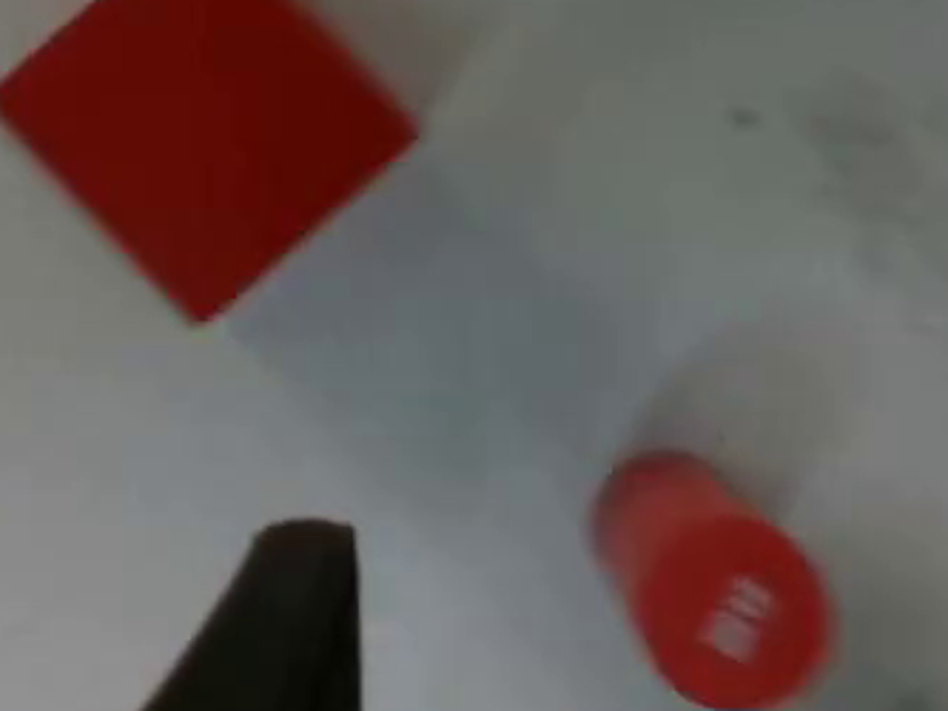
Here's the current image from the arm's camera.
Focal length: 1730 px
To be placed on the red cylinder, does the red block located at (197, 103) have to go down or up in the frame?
Down
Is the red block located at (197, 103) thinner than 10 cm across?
Yes
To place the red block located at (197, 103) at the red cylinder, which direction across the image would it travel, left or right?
Right
